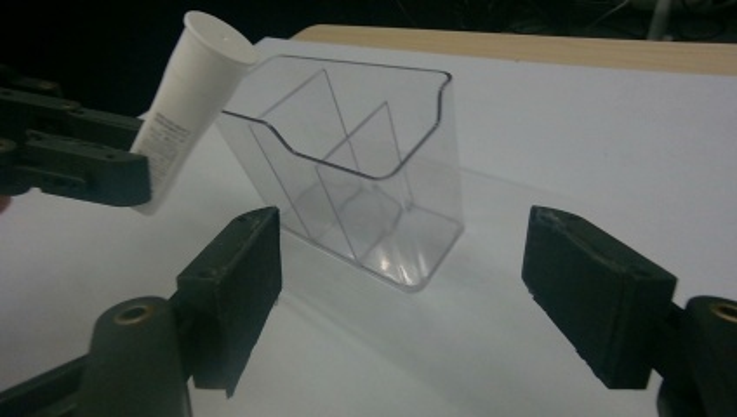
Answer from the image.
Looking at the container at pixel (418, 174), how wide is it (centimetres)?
13.0 centimetres

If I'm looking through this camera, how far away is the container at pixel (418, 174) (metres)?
0.166 metres

